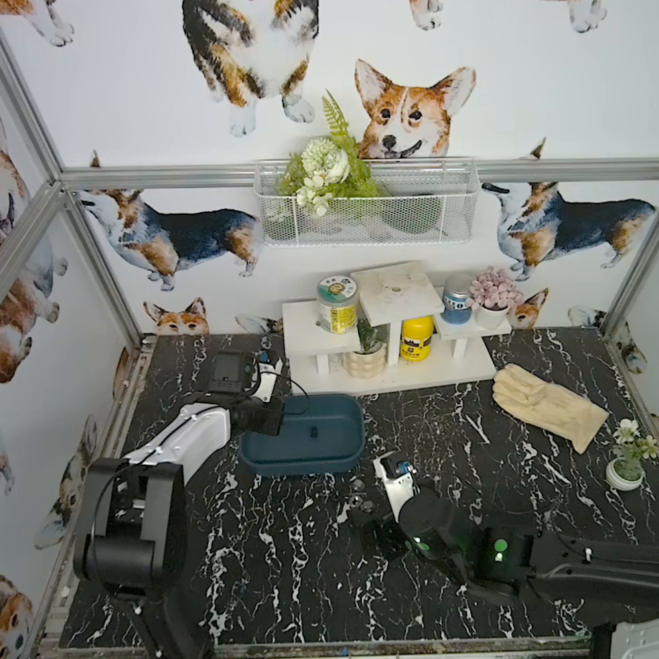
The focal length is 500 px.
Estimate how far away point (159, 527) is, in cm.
49.0
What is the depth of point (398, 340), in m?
1.106
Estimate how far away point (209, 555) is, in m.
0.892
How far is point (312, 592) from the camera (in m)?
0.853
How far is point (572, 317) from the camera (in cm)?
126.7
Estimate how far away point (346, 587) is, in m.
0.855
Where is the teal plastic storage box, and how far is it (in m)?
(325, 434), 1.054 m
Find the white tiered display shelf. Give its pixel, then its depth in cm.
(402, 335), 109.8 cm
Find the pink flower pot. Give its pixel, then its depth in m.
(491, 296), 0.946 m
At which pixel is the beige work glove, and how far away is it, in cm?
(563, 413), 108.4 cm
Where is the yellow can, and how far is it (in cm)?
(418, 333), 109.5 cm
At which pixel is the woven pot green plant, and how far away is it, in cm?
(369, 361), 108.1 cm
